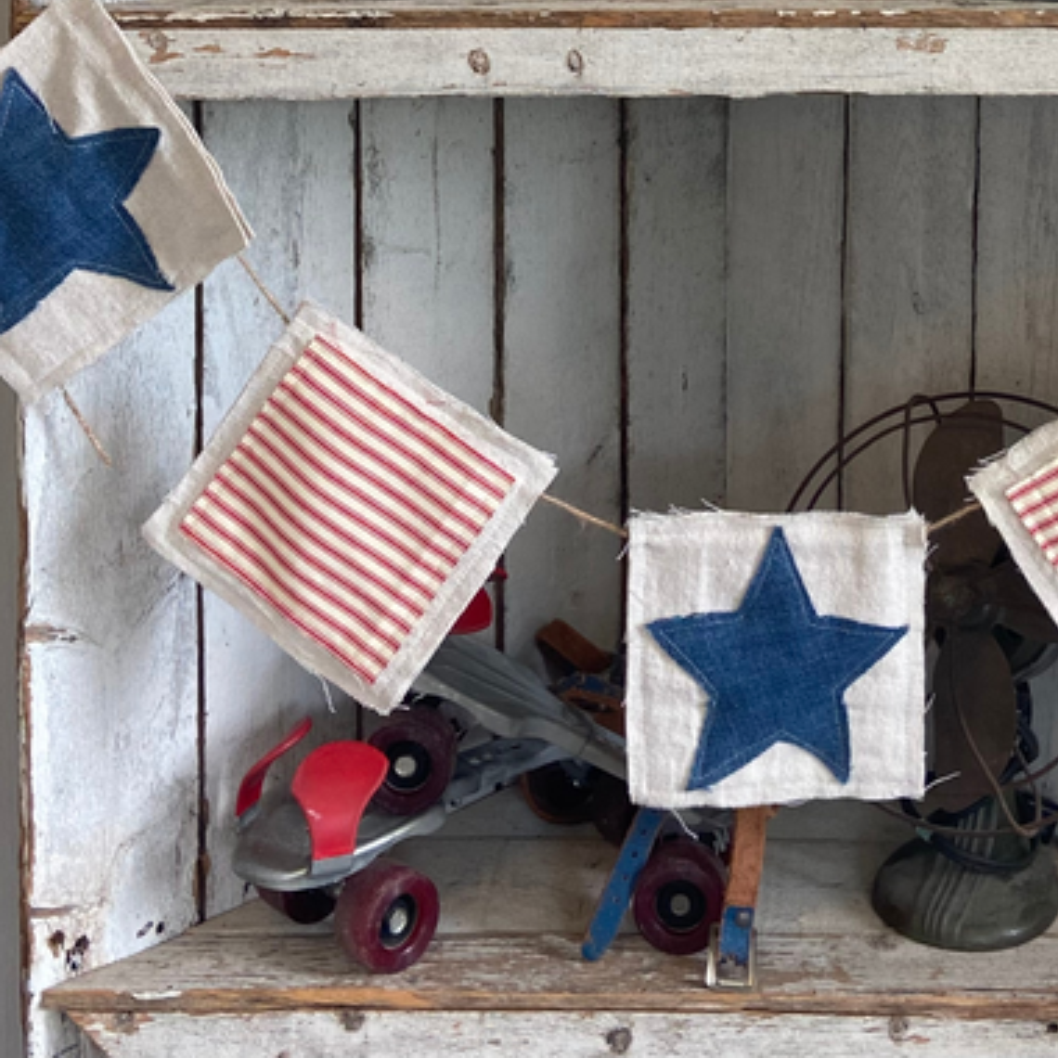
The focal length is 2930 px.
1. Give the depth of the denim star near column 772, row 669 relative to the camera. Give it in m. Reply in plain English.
The distance between the lens and the denim star near column 772, row 669 is 1.513 m.
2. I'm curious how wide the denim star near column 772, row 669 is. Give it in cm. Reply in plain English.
The real width of the denim star near column 772, row 669 is roughly 11.4 cm.
